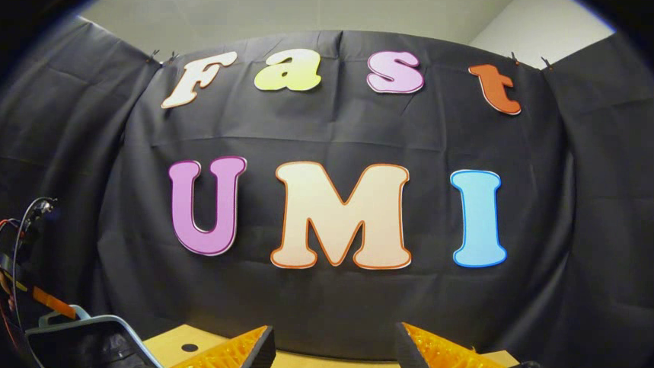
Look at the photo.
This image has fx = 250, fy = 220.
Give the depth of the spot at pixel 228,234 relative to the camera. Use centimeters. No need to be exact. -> Looks like 60cm.
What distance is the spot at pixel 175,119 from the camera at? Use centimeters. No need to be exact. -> Close to 76cm.
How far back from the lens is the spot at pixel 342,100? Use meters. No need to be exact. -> It's roughly 0.73m from the lens.
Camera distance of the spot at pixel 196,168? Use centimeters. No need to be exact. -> Close to 67cm.
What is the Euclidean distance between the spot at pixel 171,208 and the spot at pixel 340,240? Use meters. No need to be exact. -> Somewhere around 0.54m.
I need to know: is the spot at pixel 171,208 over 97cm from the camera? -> no
